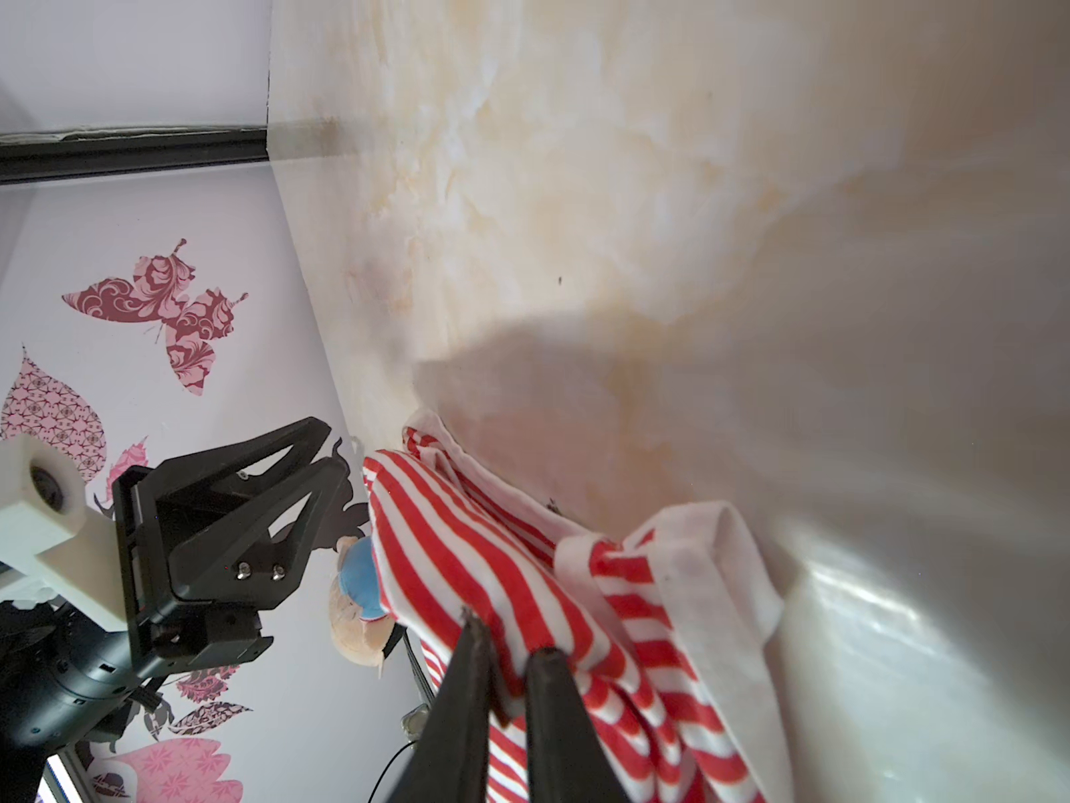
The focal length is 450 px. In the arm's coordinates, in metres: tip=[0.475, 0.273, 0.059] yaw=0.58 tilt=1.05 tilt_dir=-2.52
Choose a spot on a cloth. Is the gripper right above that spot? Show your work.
Cloth: at (658, 609)
Going straight down, the gripper lands at: (511, 646)
Gap right in the image ≈ 0.011 m
Gap up in the image ≈ 0.006 m
Image right, in the arm's axes = (cos(yaw), sin(yaw)) = (cos(0.58), sin(0.58)) = (0.836, 0.548)
Image up, in the arm's axes = (-sin(yaw), cos(yaw)) = (-0.548, 0.836)
Move = gap right * image right + gap up * image up = 0.011 * (0.836, 0.548) + 0.006 * (-0.548, 0.836) = (0.006, 0.011) m
Target = tip + move = (0.475, 0.273) + (0.006, 0.011) = (0.481, 0.284) m
Length of the move = sqrt(0.006^2 + 0.011^2) = 0.013 m
Lined up (within 0.02 m)? 0.013 < 0.02, so yes
